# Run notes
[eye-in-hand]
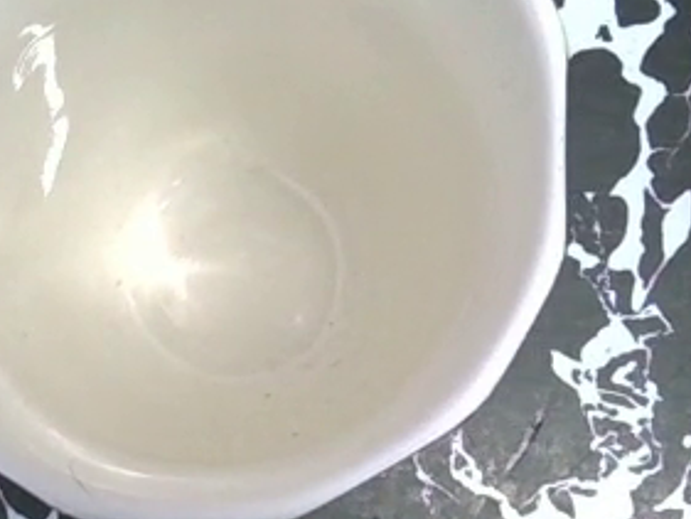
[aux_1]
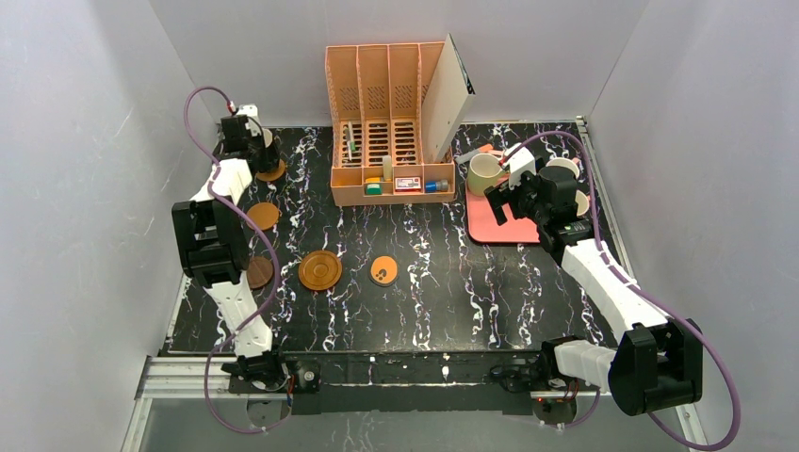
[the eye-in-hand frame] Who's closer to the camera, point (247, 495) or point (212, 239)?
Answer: Point (247, 495)
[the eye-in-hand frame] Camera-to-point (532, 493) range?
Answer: 24.6 centimetres
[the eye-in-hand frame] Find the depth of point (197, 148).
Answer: 14.3 centimetres
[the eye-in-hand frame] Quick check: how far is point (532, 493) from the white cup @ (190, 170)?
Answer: 13.7 centimetres
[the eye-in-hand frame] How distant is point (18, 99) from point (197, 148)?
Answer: 2.6 centimetres
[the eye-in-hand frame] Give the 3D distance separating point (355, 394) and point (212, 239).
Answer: 3.2 centimetres
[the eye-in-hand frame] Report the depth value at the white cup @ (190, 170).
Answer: 14.3 centimetres
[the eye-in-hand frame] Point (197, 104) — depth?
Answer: 14.0 centimetres
